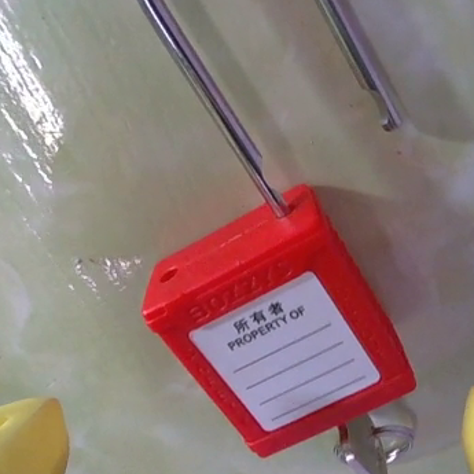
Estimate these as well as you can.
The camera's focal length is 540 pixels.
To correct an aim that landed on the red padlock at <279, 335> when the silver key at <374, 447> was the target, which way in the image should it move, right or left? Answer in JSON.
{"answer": "right"}

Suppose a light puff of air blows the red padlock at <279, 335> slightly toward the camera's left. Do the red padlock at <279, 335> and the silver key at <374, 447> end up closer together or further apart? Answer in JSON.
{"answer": "further apart"}

